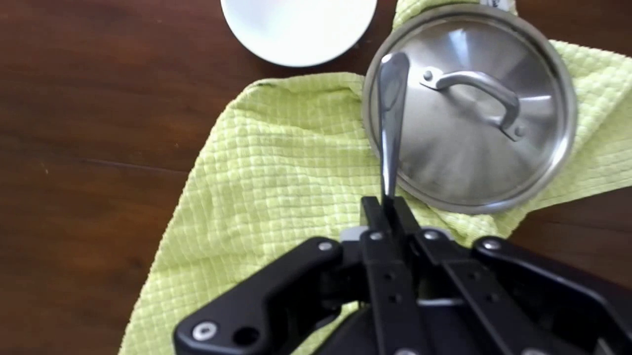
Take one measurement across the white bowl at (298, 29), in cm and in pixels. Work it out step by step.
Real span ≈ 11.5 cm
Edges: (233, 33), (363, 33)
Apparent span = 363 − 233 = 130 px
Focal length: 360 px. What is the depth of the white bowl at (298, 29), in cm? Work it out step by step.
Distance from the camera = focal length × real span / apparent span = 360 × 11.5 / 130 = 31.8 cm
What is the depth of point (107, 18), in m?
0.35
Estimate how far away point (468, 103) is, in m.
0.33
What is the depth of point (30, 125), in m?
0.35
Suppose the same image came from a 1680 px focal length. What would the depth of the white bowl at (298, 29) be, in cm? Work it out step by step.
Distance from the camera = focal length × real span / apparent span = 1680 × 11.5 / 130 = 148.6 cm
